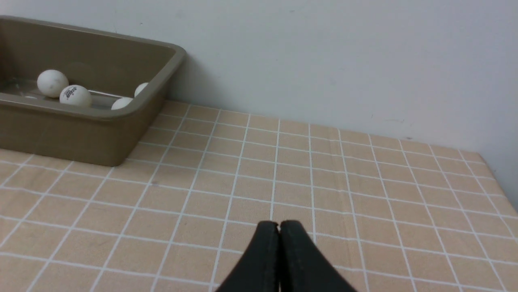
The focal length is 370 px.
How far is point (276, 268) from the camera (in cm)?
9.0
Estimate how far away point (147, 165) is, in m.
0.447
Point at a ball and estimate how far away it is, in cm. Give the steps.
Position in the image: (53, 81)
Edges: (43, 93), (60, 72)
Apparent span = sqrt((60 - 43)^2 + (93 - 72)^2) = 27 px
Actual span ≈ 3.9 cm
Distance = focal length * actual span / apparent span = 370 * 3.9 / 27 = 53.4 cm
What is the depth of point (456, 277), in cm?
36.7
